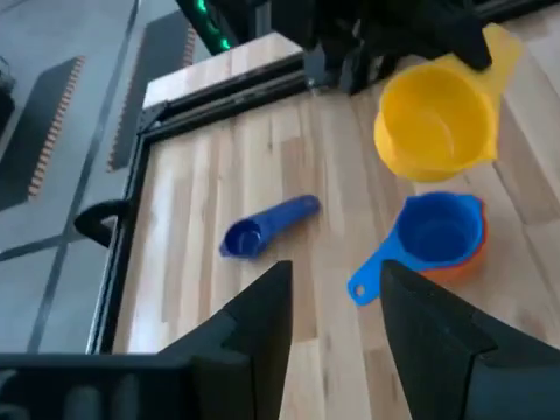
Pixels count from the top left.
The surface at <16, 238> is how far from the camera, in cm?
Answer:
231.1 centimeters
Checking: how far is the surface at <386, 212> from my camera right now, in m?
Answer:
0.435 meters
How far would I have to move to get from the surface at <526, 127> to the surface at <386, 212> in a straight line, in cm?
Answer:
18.8 centimeters
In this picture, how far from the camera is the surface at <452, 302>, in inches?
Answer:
2.9 inches
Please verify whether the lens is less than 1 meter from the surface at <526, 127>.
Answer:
yes
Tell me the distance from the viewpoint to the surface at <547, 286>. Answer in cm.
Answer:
32.8 centimeters
